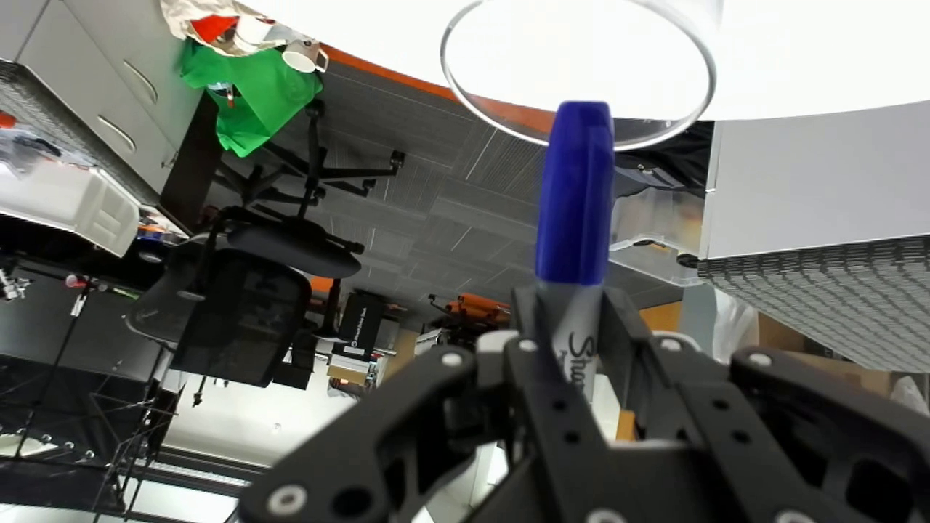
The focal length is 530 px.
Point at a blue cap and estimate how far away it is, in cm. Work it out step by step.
Position in the image: (576, 200)
Endpoints: (570, 282), (583, 101)
Apparent size = √((583 - 570)² + (282 - 101)²) = 181 px
Actual size ≈ 4.6 cm
Distance = focal length × actual size / apparent size = 530 × 4.6 / 181 = 13.5 cm
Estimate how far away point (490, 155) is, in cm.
212.9
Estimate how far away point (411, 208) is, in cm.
298.1
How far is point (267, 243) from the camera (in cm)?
214.6
